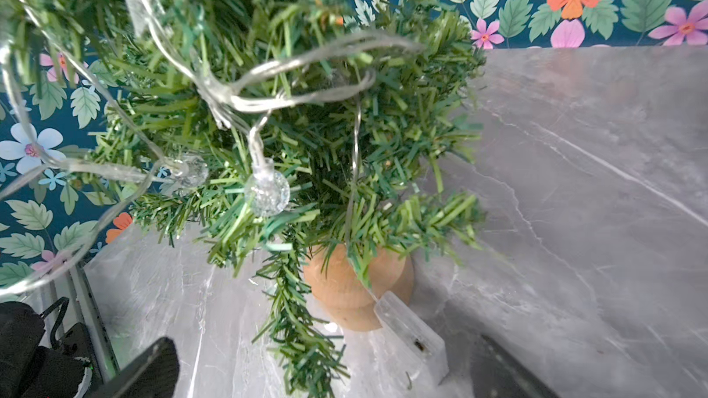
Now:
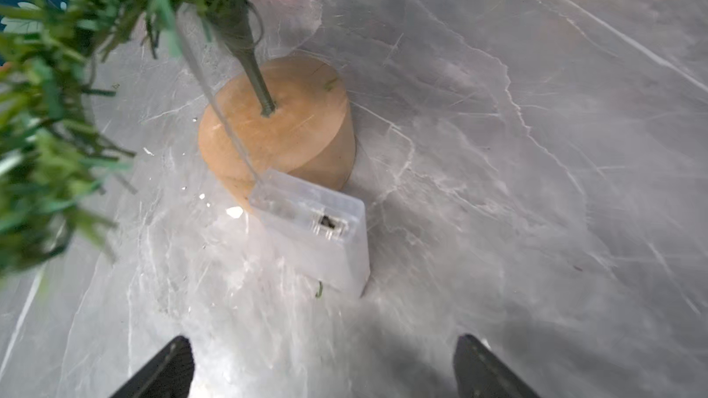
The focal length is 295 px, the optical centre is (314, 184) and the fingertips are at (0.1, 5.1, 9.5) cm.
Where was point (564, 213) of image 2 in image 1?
[581, 307]
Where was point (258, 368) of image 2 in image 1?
out of view
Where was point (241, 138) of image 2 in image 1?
[337, 274]
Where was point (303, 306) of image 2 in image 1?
out of view
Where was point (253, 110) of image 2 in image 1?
[340, 253]
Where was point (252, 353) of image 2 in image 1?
out of view
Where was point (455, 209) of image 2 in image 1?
[499, 311]
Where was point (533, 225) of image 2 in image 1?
[559, 319]
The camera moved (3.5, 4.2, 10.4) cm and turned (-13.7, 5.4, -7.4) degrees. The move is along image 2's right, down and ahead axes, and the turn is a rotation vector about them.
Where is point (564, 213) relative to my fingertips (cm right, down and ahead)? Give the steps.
Match in image 1: (581, 307)
Lens distortion: small
Without the rotation = (581, 307) rotated by (13.7, -5.4, 7.4) degrees = (507, 251)
Parallax in x = 507 − 564 = -57 px
Pixels from centre = 507 − 314 = 193 px
Depth = (focal length × move right − pixels from centre × move ahead) ÷ parallax = (295 × 3.5 − 193 × 10.4) ÷ (-57) = (1032.5 − 2007.2) ÷ (-57) = -974.7 ÷ (-57) = 17.1 cm
Right of the camera = (x − centre x) × depth ÷ focal length = (564 − 314) × 17.1 ÷ 295 = 14.5 cm
Down from the camera = (y − centre y) × depth ÷ focal length = (213 − 184) × 17.1 ÷ 295 = 1.7 cm
From the fingertips = (right, down, depth) − fingertips = (14.5, 1.7, 17.1) − (0.1, 5.1, 9.5) = (14.4, -3.4, 7.6) cm
Is that point where the fingertips would close? no
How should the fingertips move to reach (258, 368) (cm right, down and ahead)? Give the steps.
Match in image 1: out of view, so can't triangulate
Depth by eye ≈ 16.6 cm
Right of the camera ≈ -3.2 cm
Down from the camera ≈ 9.7 cm
From the fingertips = (right, down, depth) − fingertips = (-3.2, 9.7, 16.6) − (0.1, 5.1, 9.5) = (-3.3, 4.6, 7.1) cm
Is that point where the fingertips would close? no
